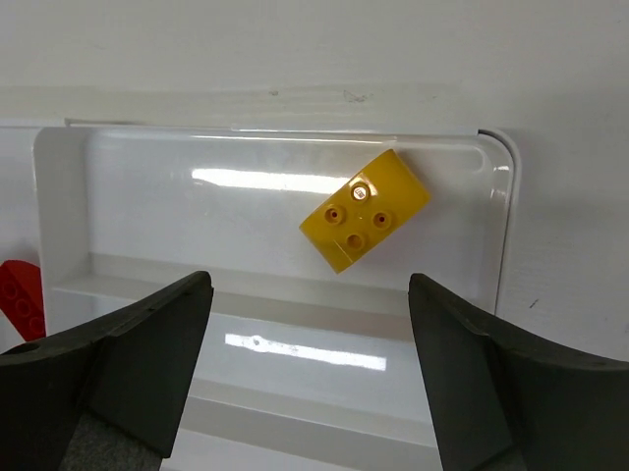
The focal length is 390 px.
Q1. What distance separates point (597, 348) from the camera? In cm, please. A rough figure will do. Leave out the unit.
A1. 20

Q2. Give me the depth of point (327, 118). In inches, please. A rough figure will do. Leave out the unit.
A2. 9

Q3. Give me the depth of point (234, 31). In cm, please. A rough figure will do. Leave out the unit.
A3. 22

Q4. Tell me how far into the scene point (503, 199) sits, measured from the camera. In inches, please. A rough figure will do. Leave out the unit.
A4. 8

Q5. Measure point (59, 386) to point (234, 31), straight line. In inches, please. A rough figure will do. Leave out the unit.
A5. 8

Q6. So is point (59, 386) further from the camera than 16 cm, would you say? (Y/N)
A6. N.

